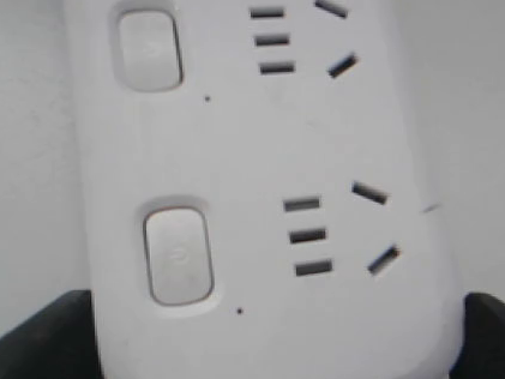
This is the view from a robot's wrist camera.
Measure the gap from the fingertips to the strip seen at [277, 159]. 42 mm
